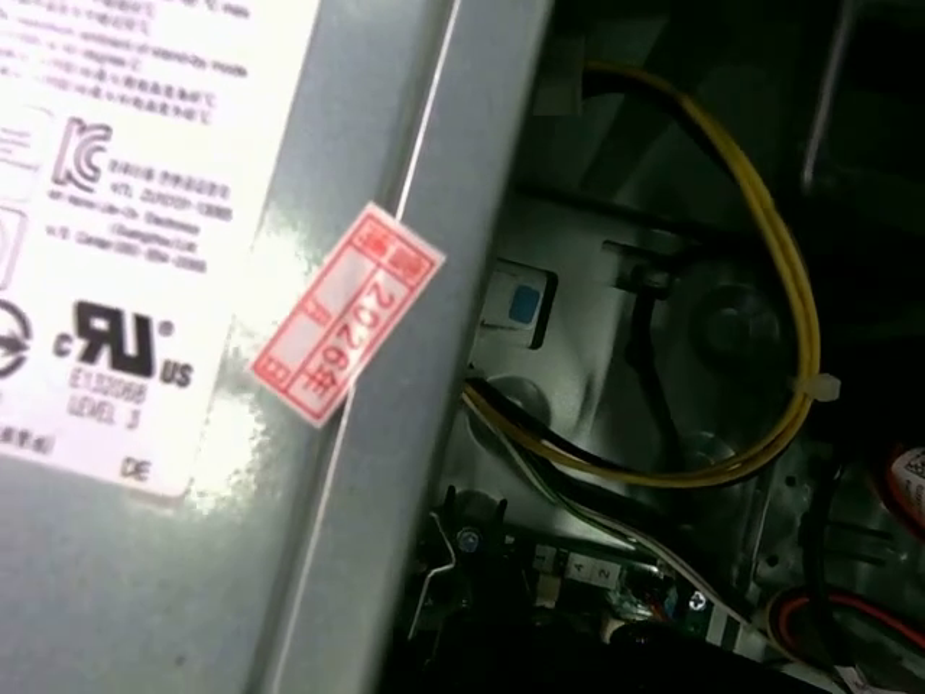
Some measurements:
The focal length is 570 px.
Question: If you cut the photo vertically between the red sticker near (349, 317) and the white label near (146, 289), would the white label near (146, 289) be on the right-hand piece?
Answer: No

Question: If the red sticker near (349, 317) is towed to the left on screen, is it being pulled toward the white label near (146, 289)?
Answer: Yes

